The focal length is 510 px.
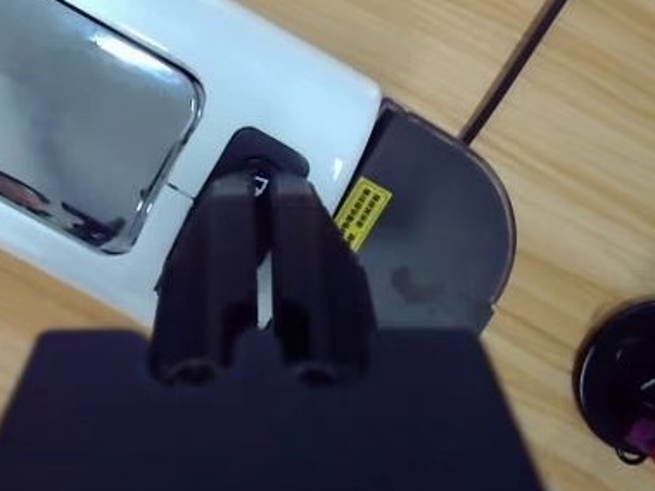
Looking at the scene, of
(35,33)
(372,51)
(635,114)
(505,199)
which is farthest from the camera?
(635,114)

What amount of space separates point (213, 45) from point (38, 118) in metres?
0.046

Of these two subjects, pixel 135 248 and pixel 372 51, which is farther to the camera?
pixel 372 51

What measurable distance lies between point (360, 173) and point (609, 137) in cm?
25.0

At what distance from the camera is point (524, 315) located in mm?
373

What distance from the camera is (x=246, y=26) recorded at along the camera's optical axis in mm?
128

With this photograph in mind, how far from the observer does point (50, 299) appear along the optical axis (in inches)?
13.37

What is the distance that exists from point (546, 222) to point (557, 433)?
0.151 metres

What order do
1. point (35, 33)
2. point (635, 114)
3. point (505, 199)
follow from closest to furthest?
point (35, 33), point (505, 199), point (635, 114)

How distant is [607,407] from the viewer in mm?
381

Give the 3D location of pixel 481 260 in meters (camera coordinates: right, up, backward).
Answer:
(0.052, -0.005, -0.184)

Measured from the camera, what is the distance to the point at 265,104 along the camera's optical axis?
4.78 inches

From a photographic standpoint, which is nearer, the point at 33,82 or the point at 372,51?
the point at 33,82

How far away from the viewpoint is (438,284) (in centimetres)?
18.5

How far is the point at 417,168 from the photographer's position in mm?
176

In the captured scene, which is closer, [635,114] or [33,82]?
[33,82]

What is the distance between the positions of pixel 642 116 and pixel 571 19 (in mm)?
78

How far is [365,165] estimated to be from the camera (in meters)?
0.174

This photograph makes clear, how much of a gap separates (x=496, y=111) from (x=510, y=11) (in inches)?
2.45

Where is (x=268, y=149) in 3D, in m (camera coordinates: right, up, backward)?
(-0.014, 0.023, -0.120)

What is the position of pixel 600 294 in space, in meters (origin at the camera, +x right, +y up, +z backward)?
(0.181, -0.032, -0.375)

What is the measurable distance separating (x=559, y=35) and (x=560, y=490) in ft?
1.028

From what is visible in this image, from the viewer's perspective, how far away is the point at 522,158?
0.351 m
